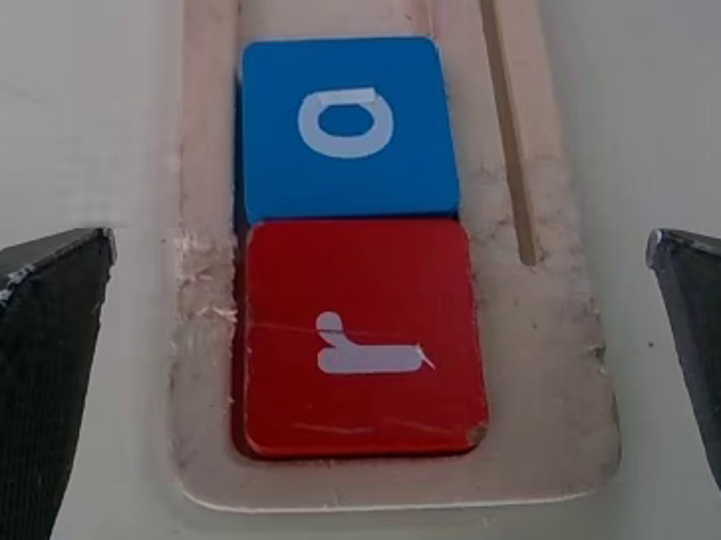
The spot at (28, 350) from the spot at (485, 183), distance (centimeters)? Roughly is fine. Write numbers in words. Seven centimetres
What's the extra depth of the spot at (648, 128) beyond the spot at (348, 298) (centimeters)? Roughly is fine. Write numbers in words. Two centimetres
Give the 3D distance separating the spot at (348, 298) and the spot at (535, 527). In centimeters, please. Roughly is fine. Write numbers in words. Four centimetres
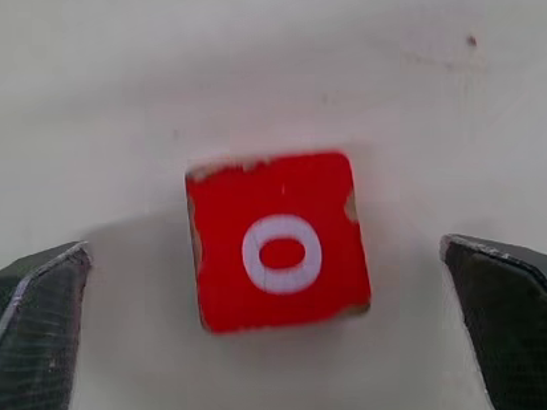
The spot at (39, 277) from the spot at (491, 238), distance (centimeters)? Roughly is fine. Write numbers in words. Eight centimetres
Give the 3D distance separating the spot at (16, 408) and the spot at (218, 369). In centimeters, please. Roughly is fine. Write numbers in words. Four centimetres
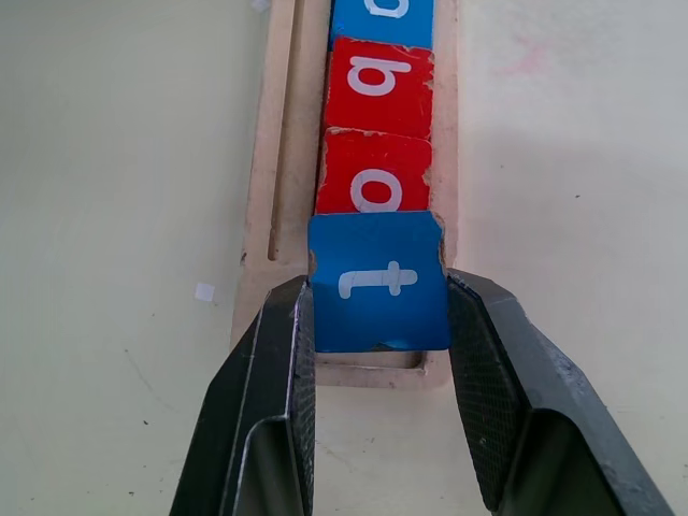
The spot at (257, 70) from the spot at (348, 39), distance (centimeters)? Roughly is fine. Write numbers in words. Three centimetres
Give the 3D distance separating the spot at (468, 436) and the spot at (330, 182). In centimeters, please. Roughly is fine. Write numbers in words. Seven centimetres
